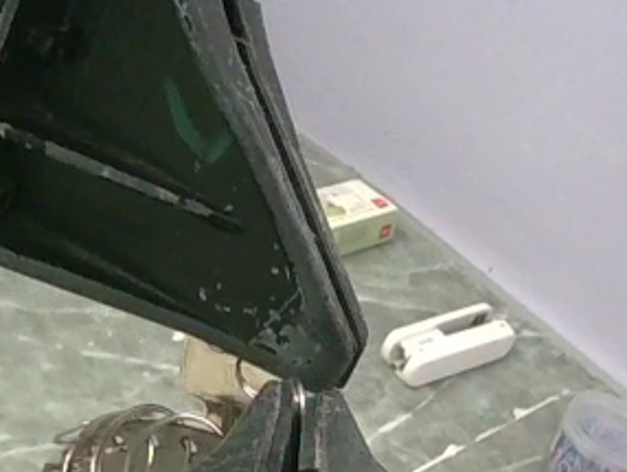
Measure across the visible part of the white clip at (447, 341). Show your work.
Physical size ~ 4.3 cm
Edges: (440, 317), (457, 372)
Size in the image = sqrt((457 - 440)**2 + (372 - 317)**2) = 58 px
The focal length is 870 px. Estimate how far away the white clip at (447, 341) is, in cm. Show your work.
Distance = focal length * physical size / size in the image = 870 * 4.3 / 58 = 64.5 cm
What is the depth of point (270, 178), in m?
0.156
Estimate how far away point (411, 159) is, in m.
0.817
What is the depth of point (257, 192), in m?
0.157
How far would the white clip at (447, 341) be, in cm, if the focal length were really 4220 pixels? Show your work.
Distance = focal length * physical size / size in the image = 4220 * 4.3 / 58 = 312.9 cm
